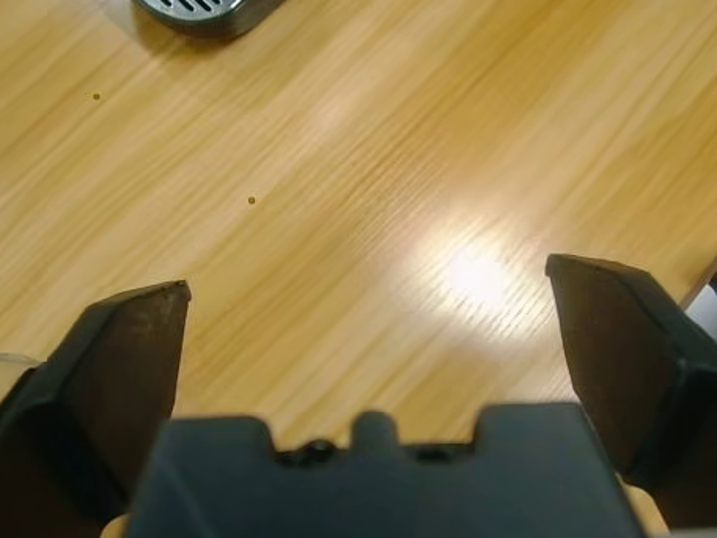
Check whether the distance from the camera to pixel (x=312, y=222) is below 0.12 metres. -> No.
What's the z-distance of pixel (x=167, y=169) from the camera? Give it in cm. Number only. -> 25.7
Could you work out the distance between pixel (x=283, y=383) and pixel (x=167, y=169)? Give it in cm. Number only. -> 13.0
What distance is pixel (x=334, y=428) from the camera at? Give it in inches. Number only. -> 9.4
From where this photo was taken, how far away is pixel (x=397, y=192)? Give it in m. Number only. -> 0.268
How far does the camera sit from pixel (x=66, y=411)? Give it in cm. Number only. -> 7.2
